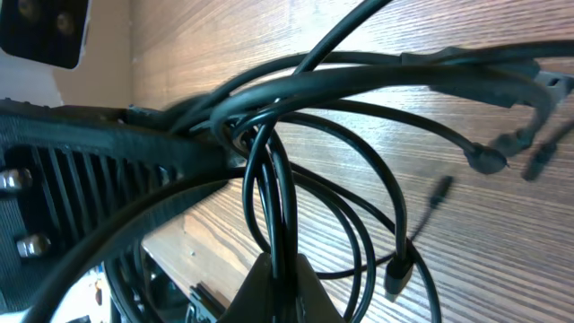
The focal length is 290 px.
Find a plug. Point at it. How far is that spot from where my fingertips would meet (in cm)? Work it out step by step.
Where the fingertips would meet: pixel (283, 267), depth ≈ 9.5 cm
Plug: pixel (487, 161), depth ≈ 19.0 cm
Forward = object depth − fingertip depth = 19.0 − 9.5 = 9.5 cm
Right of the fingertips ≈ 13.4 cm
Down from the fingertips ≈ -3.5 cm
Straight-line distance = √(forward² + right² + down²) = √(9.5² + 13.4² + (-3.5)²) = 16.8 cm
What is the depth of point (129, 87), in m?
0.776
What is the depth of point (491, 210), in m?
0.190
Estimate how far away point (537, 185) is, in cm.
17.2
